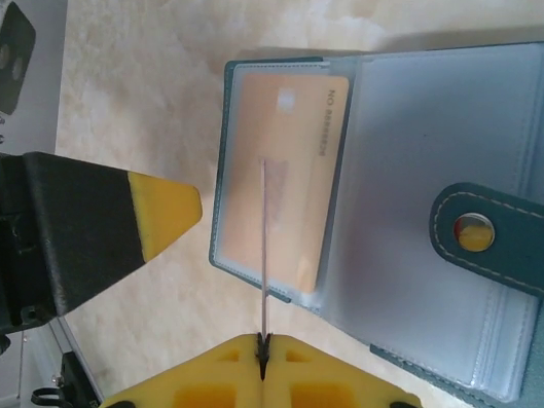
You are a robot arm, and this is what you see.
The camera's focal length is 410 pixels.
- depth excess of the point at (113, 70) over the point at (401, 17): 7.1 inches
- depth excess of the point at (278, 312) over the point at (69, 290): 1.8 inches
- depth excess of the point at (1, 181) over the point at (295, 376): 2.7 inches
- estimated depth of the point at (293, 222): 6.5 inches
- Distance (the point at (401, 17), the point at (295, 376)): 4.8 inches
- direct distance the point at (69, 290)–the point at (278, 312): 3.6 inches
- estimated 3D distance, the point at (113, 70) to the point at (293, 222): 9.2 inches
